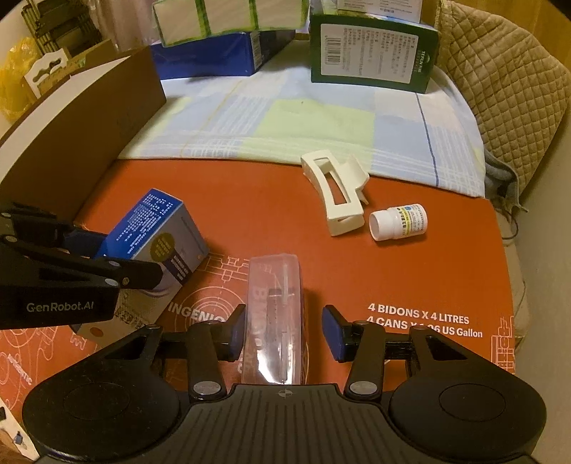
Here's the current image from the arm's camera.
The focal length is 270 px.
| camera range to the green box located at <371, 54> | 32.0 cm. |
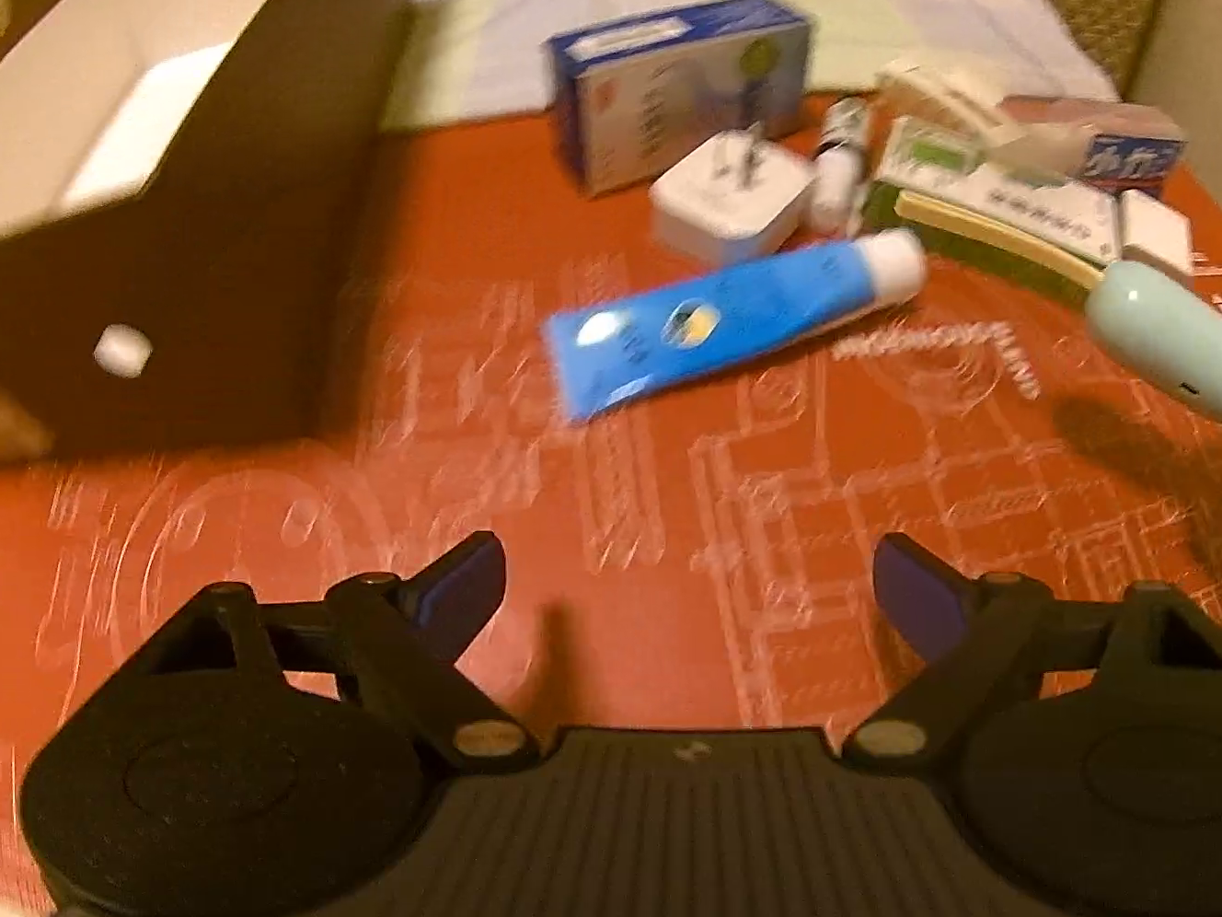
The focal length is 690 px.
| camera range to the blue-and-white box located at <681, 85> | 27.5 cm. |
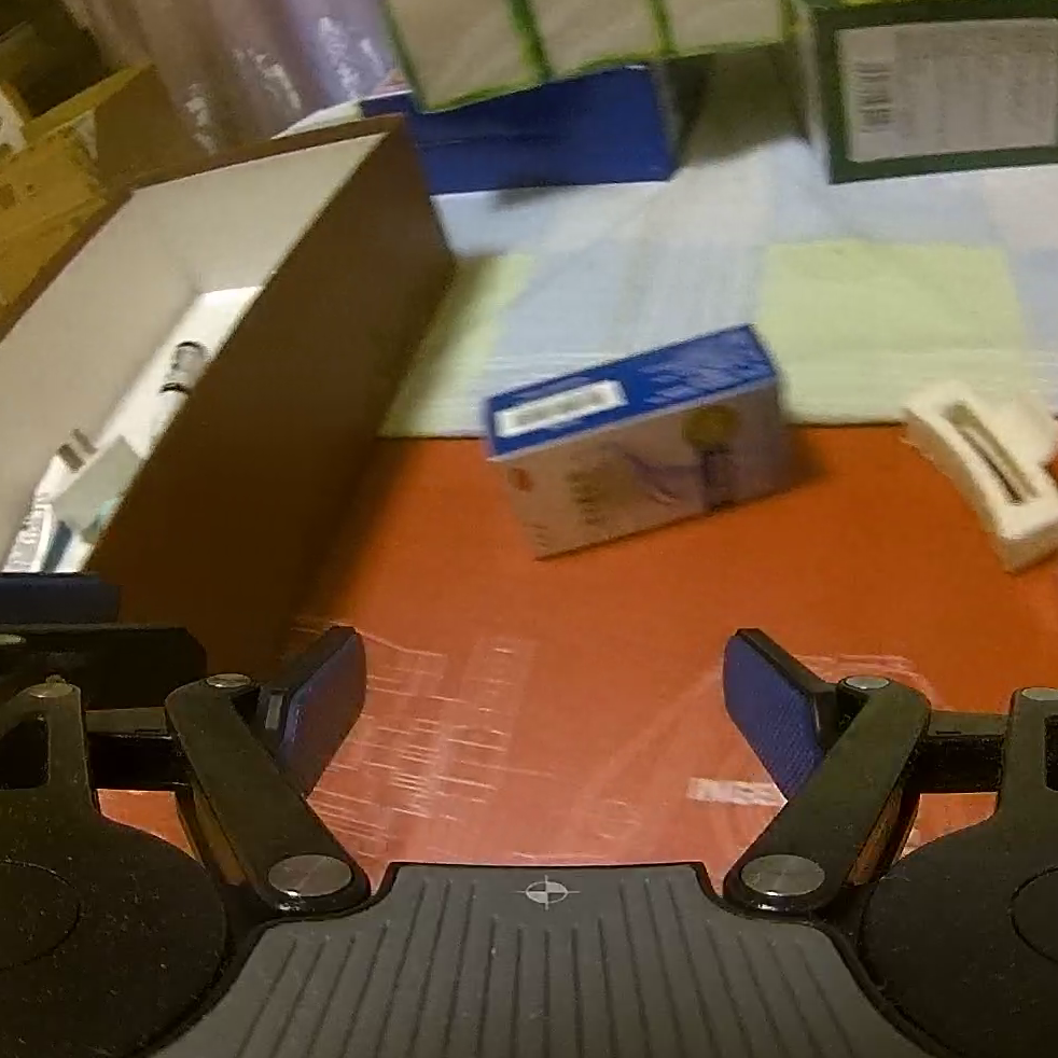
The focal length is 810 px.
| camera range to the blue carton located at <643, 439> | 31.4 cm. |
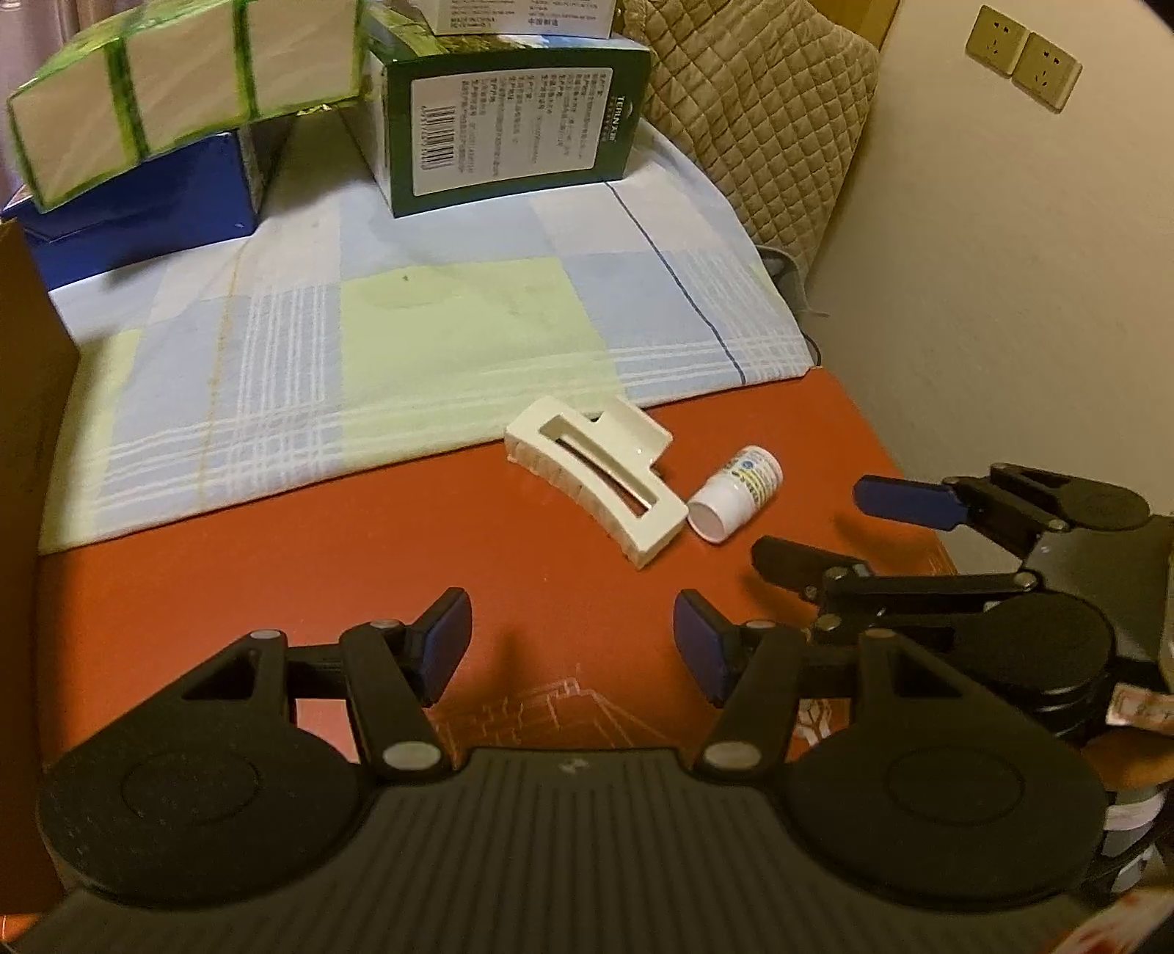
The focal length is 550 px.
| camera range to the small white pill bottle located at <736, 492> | 24.1 cm. |
